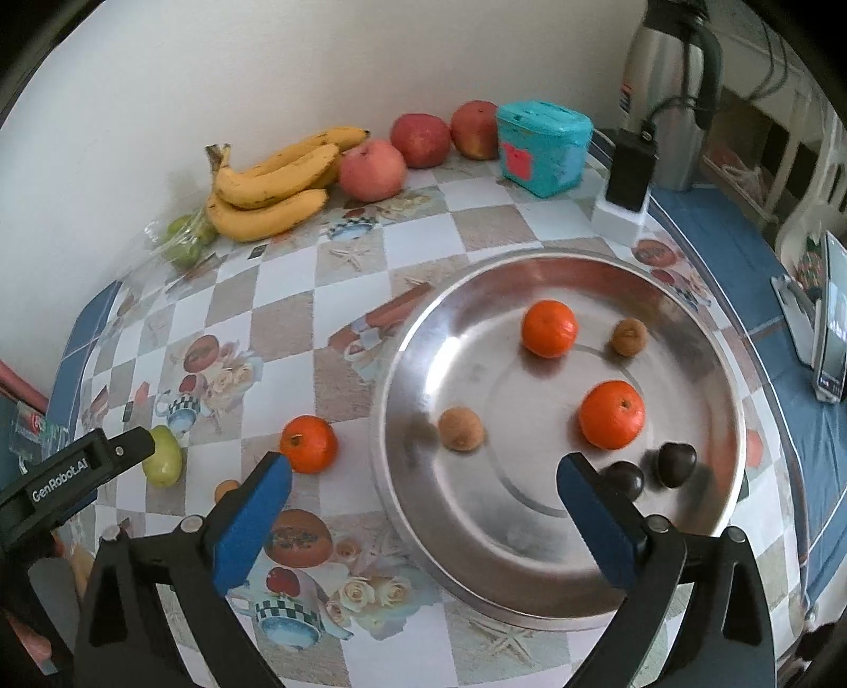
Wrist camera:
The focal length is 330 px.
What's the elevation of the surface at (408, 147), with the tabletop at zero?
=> Its height is 3.3 cm.
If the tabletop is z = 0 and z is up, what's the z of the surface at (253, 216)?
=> It's 2.9 cm up.
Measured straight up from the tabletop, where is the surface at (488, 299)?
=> It's 1.5 cm up.
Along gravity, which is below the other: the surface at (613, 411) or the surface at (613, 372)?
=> The surface at (613, 372) is lower.
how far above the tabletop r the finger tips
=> The drop is 6.2 cm.
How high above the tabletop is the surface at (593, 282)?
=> Its height is 1.8 cm.
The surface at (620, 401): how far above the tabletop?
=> It's 3.4 cm up.
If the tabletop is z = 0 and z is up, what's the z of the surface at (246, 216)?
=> Its height is 3.1 cm.
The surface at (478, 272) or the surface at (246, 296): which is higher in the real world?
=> The surface at (478, 272) is higher.
